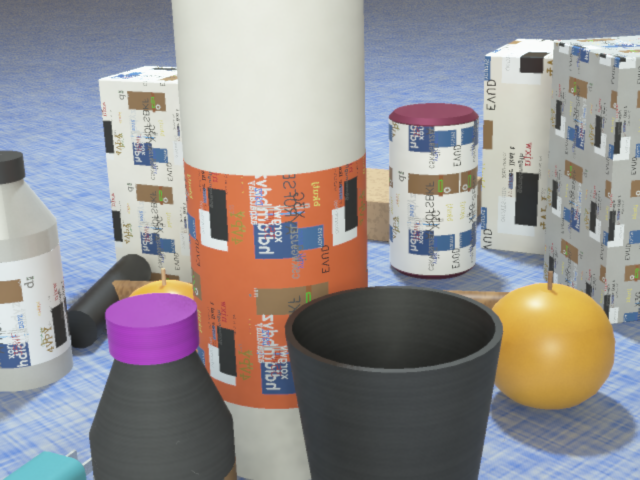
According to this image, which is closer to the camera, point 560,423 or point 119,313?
point 119,313

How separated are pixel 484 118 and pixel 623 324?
205 mm

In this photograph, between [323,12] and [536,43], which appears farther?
[536,43]

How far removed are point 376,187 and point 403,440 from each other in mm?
505

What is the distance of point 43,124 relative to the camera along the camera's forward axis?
134.5 cm

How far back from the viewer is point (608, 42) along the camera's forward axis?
2.202 ft

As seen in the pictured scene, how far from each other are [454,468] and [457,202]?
36.0 cm

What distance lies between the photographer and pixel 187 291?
592mm

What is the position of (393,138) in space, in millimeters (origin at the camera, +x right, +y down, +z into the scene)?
(54, -74, 732)

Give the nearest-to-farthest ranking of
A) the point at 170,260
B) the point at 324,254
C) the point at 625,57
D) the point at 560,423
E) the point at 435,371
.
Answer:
the point at 435,371, the point at 324,254, the point at 560,423, the point at 625,57, the point at 170,260

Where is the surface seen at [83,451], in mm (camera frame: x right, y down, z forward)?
(-124, 111, 525)

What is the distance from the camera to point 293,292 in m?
0.46

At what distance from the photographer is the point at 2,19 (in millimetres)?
2724

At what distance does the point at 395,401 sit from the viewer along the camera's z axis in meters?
0.37

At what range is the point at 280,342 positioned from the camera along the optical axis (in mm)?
468

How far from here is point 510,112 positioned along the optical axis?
76.9 centimetres

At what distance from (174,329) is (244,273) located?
13.9 centimetres
